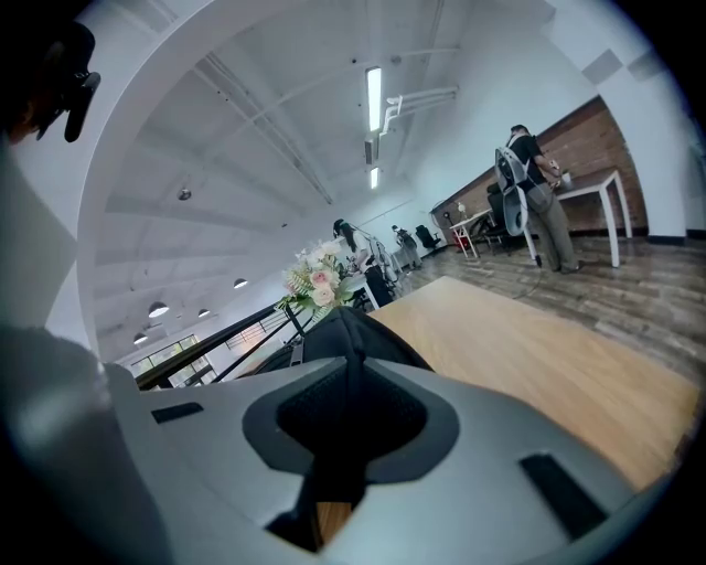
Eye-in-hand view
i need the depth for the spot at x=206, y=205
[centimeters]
272.1 centimeters
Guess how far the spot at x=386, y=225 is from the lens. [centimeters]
531.0 centimeters
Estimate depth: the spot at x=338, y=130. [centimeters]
258.4 centimeters
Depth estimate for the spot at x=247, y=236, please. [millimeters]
4824 millimeters
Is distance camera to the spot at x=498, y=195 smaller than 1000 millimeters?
no
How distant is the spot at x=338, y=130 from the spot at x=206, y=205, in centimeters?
315.5 centimeters
